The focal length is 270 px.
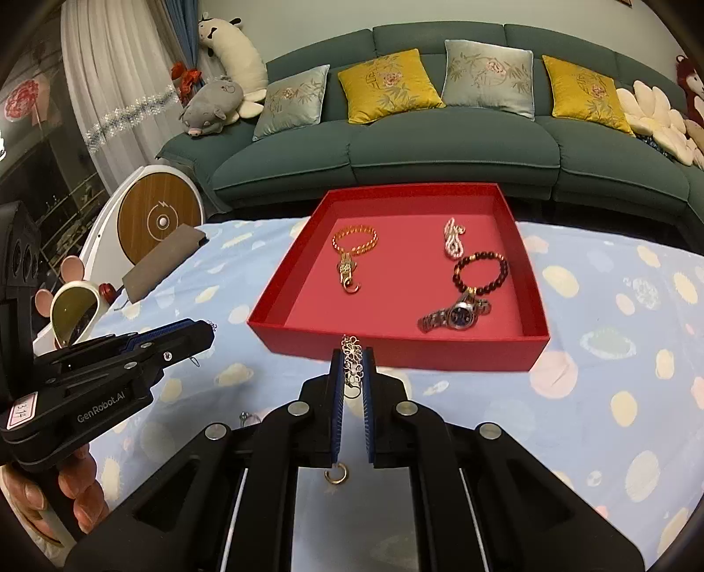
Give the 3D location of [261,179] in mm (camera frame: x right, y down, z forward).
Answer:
(-364, -426, 986)

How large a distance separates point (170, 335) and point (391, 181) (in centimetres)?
83.7

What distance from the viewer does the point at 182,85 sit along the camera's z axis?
1.079m

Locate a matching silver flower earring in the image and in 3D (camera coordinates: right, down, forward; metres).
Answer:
[352, 357], at (0.000, 0.033, 0.124)

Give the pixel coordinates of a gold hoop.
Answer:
[336,474]

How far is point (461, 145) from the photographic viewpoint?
0.693 metres

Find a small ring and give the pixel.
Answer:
(244,416)

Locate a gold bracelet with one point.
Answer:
(354, 240)

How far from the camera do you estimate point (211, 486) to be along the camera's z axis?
0.151 ft

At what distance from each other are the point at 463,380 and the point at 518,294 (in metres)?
0.102

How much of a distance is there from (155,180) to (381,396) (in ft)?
4.114

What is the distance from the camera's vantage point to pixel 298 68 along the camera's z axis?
1194 mm

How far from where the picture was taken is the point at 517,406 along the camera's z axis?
0.534 feet

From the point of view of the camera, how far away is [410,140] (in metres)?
0.761

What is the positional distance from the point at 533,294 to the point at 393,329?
12.9 centimetres

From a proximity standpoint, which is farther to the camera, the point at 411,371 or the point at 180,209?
the point at 180,209

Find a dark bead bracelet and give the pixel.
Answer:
(482, 273)

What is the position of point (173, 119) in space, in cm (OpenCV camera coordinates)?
(-105.9, -98.1, 111.8)

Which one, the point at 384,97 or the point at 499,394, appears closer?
the point at 499,394

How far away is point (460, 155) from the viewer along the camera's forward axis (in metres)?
0.700

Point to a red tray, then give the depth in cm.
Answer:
(396, 352), 19.4 cm

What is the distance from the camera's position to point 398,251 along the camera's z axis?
32.2 cm
